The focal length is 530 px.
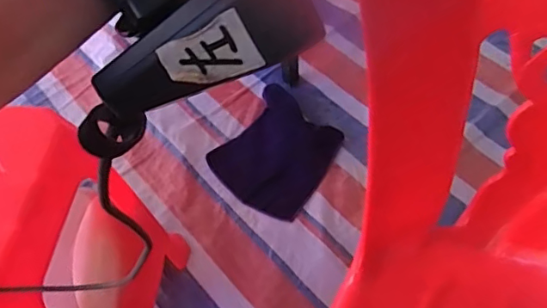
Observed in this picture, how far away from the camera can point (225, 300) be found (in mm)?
981

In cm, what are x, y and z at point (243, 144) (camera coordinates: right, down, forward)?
(-6.7, -2.0, 119.3)

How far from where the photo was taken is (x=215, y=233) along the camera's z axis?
1079mm

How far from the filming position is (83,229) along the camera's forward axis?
0.828m

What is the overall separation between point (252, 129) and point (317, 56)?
0.803 ft

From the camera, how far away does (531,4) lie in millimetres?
506

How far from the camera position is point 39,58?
166 mm

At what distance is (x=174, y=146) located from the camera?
3.972 ft

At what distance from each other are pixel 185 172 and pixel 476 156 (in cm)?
63.3

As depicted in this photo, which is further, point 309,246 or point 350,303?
point 309,246

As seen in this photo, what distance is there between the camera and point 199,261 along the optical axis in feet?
3.405

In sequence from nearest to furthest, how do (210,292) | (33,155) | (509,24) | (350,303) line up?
(350,303) < (509,24) < (33,155) < (210,292)

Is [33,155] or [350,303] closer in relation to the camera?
[350,303]

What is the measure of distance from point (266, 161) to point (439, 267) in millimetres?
780

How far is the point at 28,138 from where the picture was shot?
2.124 feet

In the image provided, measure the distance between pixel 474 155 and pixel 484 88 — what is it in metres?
0.175

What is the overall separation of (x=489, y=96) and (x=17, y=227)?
3.303ft

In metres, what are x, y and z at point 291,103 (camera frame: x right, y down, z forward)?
(0.043, -0.117, 1.230)

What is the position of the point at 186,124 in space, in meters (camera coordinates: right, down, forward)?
(-0.206, -0.070, 1.248)

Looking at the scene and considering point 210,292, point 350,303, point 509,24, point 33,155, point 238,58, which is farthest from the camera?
point 210,292

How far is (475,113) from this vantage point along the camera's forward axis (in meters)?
1.190

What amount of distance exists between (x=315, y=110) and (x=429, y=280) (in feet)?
2.960

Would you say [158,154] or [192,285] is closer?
[192,285]
